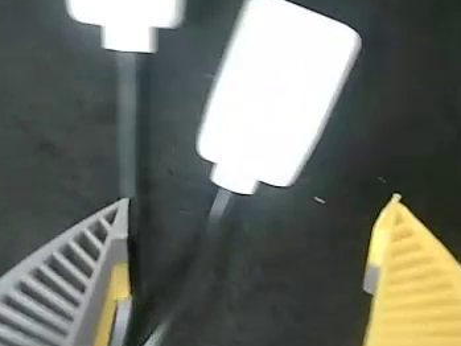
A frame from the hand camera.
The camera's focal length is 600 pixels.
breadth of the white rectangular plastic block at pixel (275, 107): 3.2 centimeters
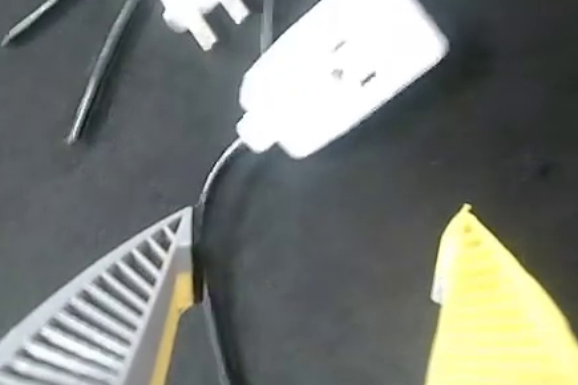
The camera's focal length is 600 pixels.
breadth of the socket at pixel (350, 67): 3.3 centimeters
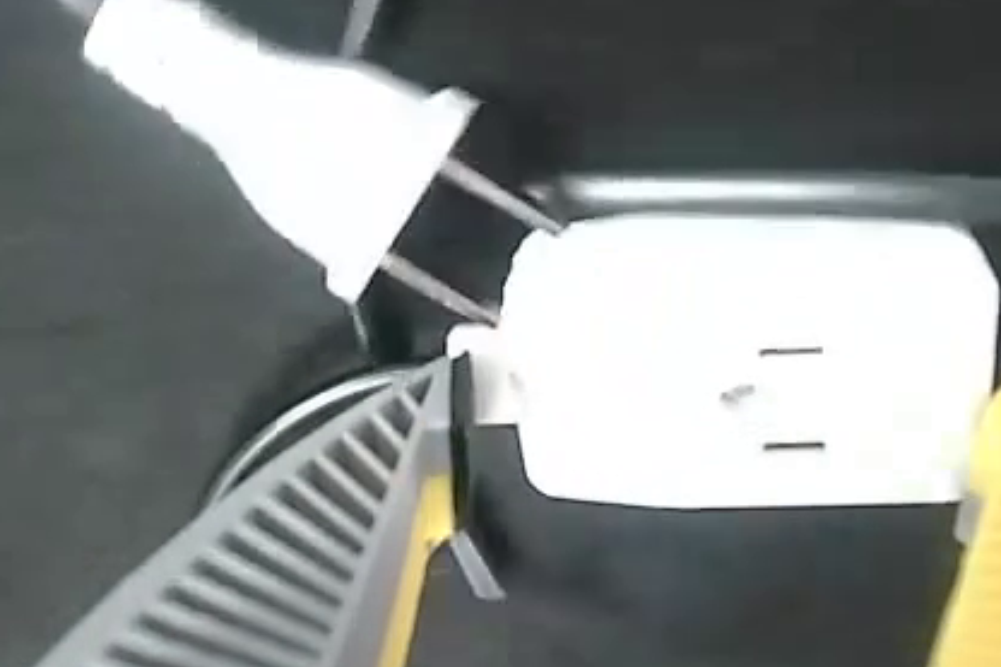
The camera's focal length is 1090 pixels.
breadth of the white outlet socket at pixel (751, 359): 3.3 centimeters
